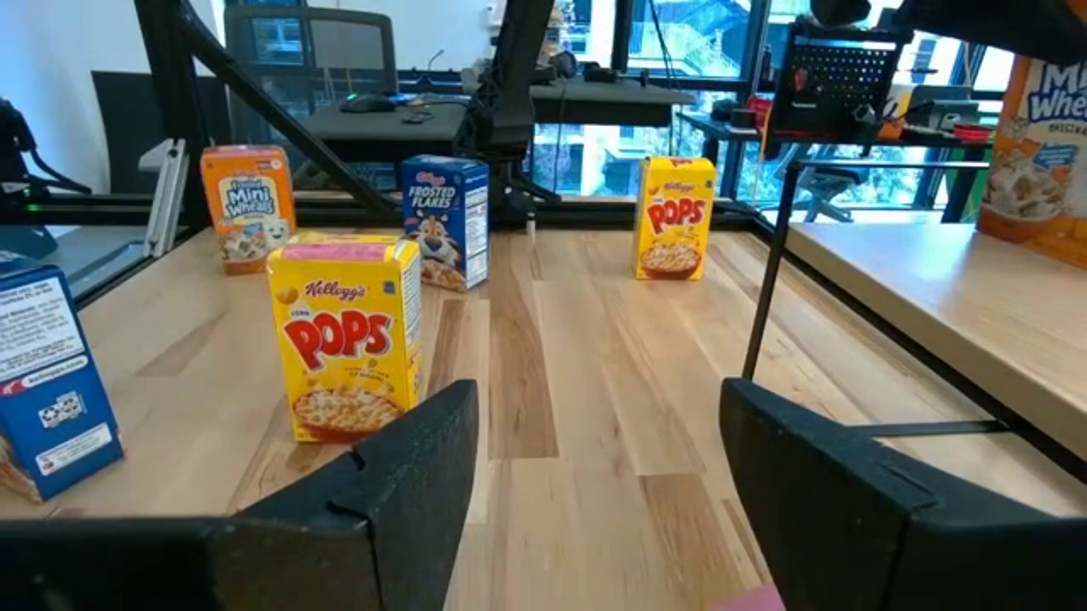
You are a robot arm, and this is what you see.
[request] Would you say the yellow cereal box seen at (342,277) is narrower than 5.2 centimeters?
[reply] no
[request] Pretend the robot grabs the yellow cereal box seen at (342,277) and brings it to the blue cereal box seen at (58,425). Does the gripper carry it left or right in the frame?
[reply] left
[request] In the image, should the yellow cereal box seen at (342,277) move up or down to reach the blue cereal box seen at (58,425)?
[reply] down
